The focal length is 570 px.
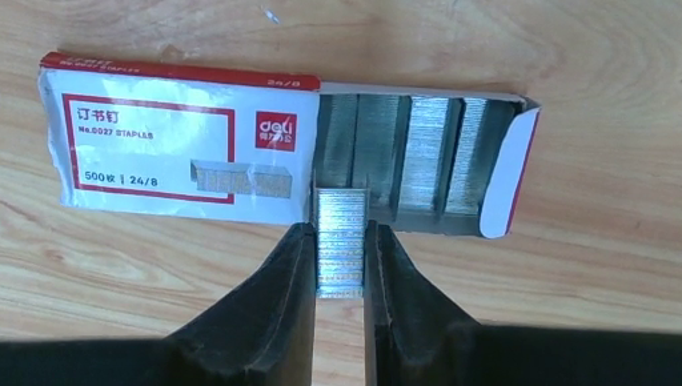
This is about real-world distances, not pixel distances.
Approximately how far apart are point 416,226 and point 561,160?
44 millimetres

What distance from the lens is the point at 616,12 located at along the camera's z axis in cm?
13.8

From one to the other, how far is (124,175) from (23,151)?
0.03 m

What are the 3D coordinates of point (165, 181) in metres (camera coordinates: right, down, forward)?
(-0.045, -0.003, 0.148)

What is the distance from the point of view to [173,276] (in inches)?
6.99

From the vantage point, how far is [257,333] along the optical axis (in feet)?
0.26

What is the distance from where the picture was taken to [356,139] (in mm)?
145

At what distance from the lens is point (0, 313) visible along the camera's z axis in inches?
7.30

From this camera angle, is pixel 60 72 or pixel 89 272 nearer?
pixel 60 72

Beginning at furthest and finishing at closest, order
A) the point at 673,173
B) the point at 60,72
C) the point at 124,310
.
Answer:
the point at 124,310 → the point at 673,173 → the point at 60,72

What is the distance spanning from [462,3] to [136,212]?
101 millimetres

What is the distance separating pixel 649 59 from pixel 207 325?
0.414ft

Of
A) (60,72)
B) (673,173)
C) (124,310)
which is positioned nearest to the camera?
(60,72)

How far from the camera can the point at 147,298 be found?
0.597ft

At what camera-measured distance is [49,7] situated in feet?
0.45

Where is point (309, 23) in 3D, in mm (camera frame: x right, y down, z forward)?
(-8, -42, 139)

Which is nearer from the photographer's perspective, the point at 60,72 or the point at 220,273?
the point at 60,72

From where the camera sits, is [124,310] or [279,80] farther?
[124,310]

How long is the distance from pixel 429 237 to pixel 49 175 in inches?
4.35

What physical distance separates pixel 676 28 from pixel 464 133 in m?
0.06

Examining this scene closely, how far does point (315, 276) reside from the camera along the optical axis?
137 mm

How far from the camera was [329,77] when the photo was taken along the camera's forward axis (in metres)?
0.15

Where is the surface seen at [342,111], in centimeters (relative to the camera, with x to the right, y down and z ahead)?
(0.1, -2.0, 14.1)
